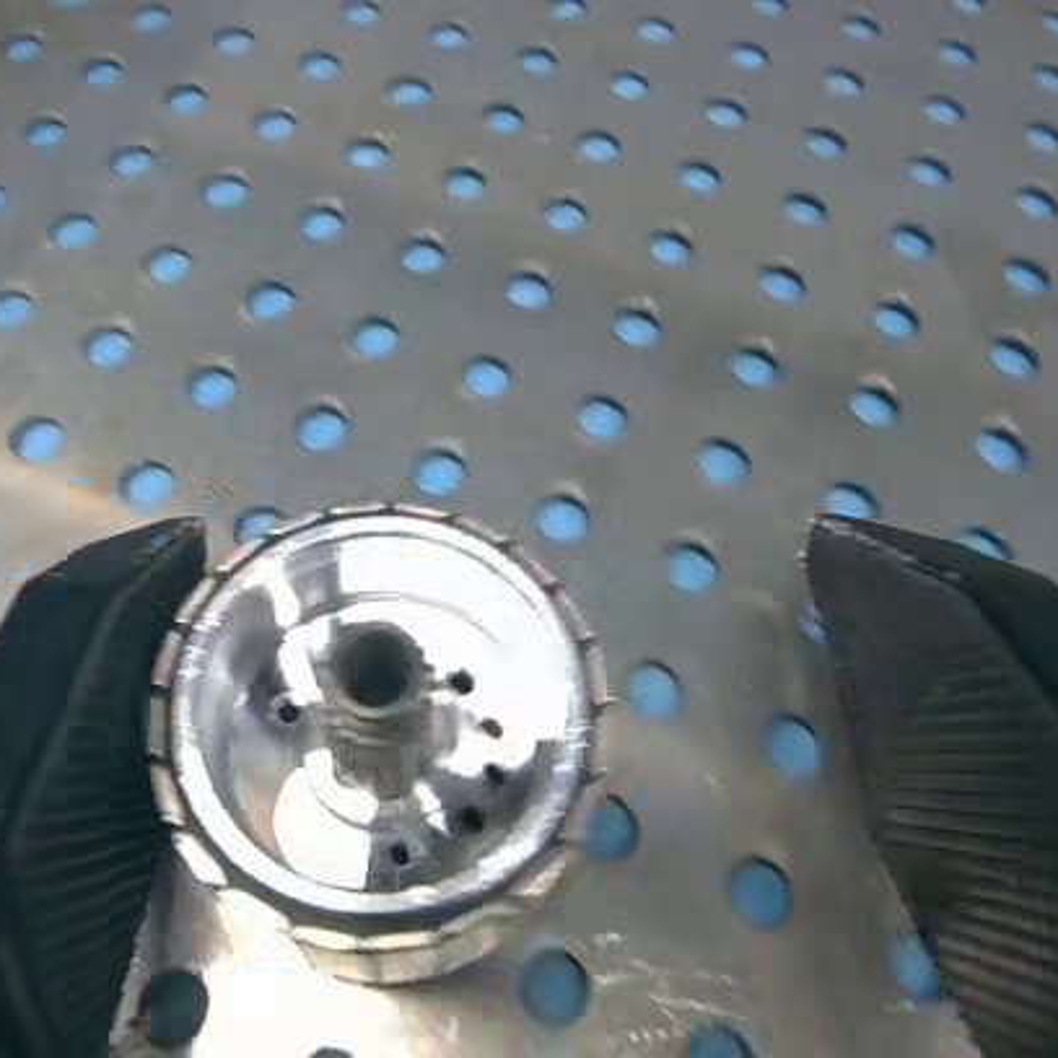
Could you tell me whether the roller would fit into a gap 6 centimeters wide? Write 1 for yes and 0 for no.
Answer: 1
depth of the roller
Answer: 8.4 centimeters.
